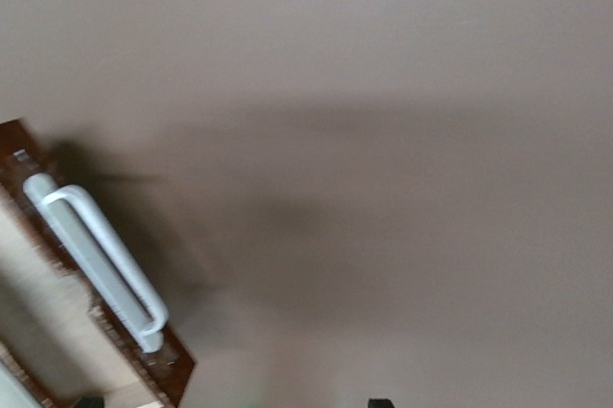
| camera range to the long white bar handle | 16.6 inches |
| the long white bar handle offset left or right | left 5.6 inches |
